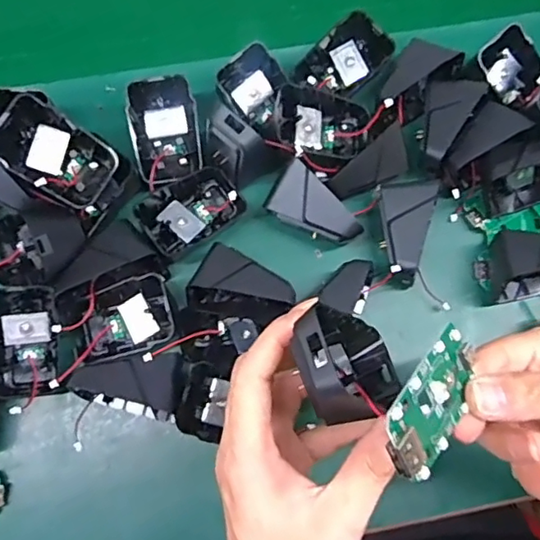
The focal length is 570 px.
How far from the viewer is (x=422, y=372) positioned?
205 millimetres

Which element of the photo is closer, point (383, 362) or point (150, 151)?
point (383, 362)

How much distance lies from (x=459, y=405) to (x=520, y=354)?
0.173ft

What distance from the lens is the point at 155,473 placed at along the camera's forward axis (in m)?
0.36

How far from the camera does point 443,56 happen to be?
39.8 centimetres

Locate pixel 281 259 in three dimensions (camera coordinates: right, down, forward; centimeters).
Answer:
(0.9, -0.8, 42.3)

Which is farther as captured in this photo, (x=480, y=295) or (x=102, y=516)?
(x=480, y=295)

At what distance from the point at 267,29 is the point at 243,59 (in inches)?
19.64

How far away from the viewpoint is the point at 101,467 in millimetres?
366

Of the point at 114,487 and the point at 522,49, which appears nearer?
the point at 114,487

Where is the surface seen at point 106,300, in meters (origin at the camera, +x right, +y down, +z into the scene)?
(-0.106, 0.020, 0.370)

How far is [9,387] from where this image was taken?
1.199 ft

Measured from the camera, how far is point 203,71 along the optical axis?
42.1cm

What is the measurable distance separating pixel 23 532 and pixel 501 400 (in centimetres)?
30.6

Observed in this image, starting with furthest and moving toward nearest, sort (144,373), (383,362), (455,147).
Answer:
(455,147), (144,373), (383,362)

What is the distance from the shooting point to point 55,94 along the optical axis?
1.357 ft

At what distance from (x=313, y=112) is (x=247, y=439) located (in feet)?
0.78

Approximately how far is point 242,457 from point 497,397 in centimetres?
10.4

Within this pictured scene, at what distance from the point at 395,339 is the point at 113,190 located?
0.710 ft

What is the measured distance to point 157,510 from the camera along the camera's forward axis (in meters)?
0.36

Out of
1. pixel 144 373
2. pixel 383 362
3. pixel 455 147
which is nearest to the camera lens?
pixel 383 362

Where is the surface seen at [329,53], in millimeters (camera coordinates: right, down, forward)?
(44, -158, 415)

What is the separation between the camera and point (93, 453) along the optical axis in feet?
1.21
